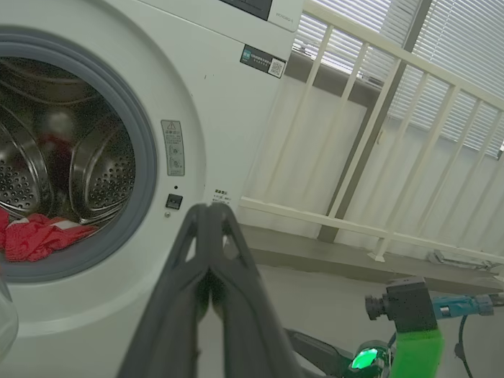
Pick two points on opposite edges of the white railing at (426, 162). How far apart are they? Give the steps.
True span ≈ 89.1 cm
Edge pixels: (393, 251), (459, 76)
Span in the image = √((459 - 393)² + (251 - 76)²) = 187 px
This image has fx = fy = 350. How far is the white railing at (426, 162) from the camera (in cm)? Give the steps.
Depth = focal length · true span / span in the image = 350 · 89.1 / 187 = 166.8 cm
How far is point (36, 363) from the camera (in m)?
0.516
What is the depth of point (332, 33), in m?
1.411
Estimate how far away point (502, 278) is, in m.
1.991
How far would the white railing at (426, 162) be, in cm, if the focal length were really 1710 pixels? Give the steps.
Depth = focal length · true span / span in the image = 1710 · 89.1 / 187 = 814.8 cm
